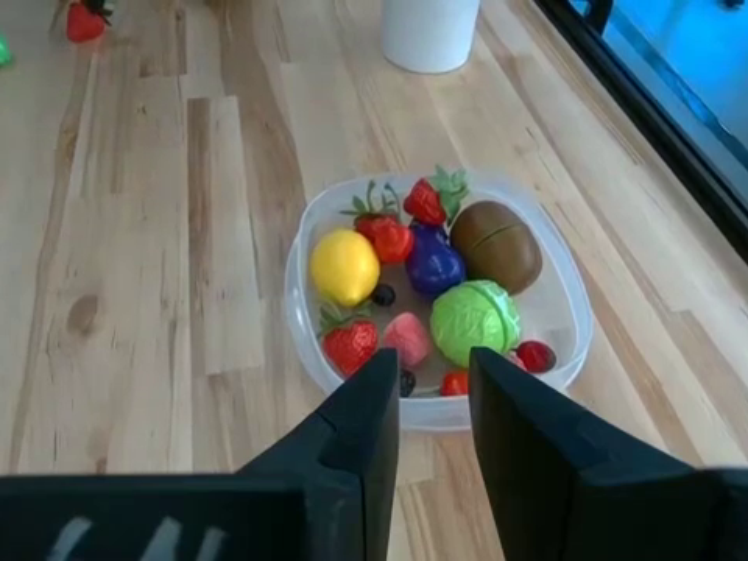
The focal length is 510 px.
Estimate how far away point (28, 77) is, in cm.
45.8
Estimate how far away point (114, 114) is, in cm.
43.6
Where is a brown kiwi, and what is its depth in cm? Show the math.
Position in the image: (497, 242)
Opposite edges: (474, 203), (519, 292)
Apparent size = √((519 − 474)² + (292 − 203)²) = 100 px
Physical size ≈ 6.4 cm
Depth = focal length × physical size ÷ apparent size = 510 × 6.4 ÷ 100 = 32.6 cm
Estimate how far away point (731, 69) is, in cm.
246.4
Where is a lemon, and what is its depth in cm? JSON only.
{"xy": [345, 267], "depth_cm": 30.5}
